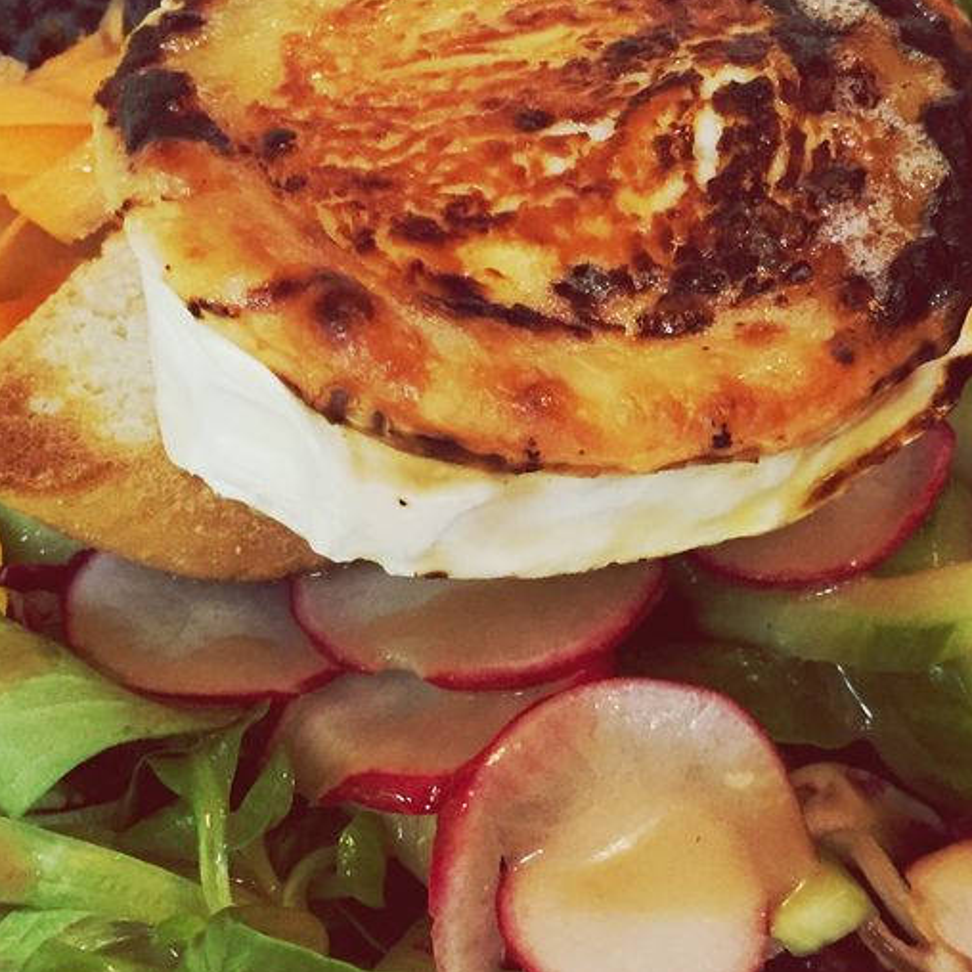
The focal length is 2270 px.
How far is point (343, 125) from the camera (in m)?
0.215
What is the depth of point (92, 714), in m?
0.221
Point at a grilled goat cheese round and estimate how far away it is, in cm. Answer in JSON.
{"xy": [559, 217], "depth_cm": 21.0}
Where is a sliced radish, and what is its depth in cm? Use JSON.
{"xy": [473, 624], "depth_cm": 23.1}
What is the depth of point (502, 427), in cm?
19.7
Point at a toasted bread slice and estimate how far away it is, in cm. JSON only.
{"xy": [92, 435], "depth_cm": 23.4}
